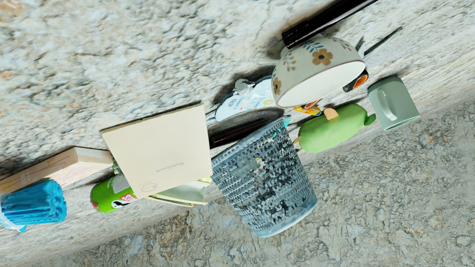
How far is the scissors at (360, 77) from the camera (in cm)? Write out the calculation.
Opposite edges: (302, 107), (402, 27)
Actual size parallel to the image plane ≈ 22.4 cm
Apparent size = √((402 - 302)² + (107 - 27)²) = 128 px
Focal length ≈ 340 px
Depth = focal length · actual size / apparent size = 340 · 22.4 / 128 = 59.5 cm
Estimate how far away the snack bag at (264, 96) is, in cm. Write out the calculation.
Opposite edges: (214, 116), (319, 109)
Actual size parallel to the image plane ≈ 16.0 cm
Apparent size = √((319 - 214)² + (116 - 109)²) = 105 px
Depth = focal length · actual size / apparent size = 340 · 16.0 / 105 = 51.8 cm
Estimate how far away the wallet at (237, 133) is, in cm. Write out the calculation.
Opposite edges: (209, 143), (266, 123)
Actual size parallel to the image plane ≈ 13.1 cm
Apparent size = √((266 - 209)² + (143 - 123)²) = 60 px
Depth = focal length · actual size / apparent size = 340 · 13.1 / 60 = 74.2 cm
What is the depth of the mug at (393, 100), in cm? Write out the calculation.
Opposite edges: (381, 80), (402, 124)
Actual size parallel to the image plane ≈ 11.2 cm
Apparent size = √((402 - 381)² + (124 - 80)²) = 49 px
Depth = focal length · actual size / apparent size = 340 · 11.2 / 49 = 77.7 cm
